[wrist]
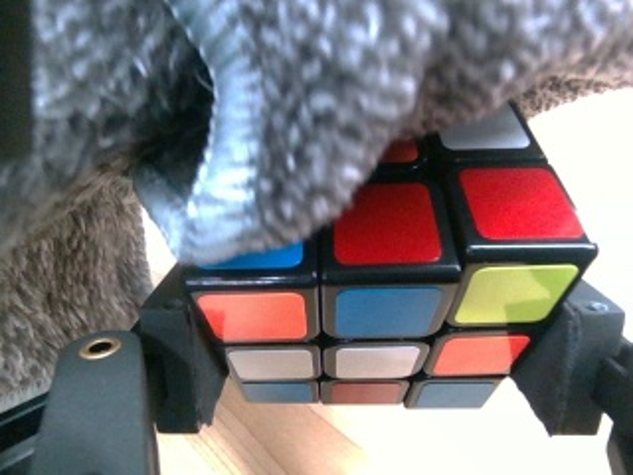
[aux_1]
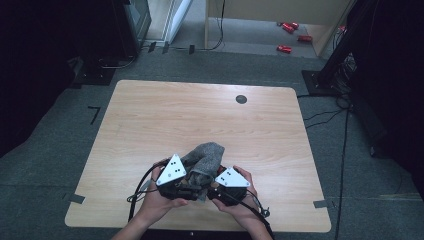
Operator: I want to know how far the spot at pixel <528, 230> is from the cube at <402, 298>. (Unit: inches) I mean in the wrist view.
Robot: 0.8 inches.
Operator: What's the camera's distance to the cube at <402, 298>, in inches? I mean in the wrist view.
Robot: 2.7 inches.
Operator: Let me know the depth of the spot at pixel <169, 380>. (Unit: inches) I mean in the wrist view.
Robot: 2.9 inches.
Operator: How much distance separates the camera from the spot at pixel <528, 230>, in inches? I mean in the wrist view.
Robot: 2.5 inches.
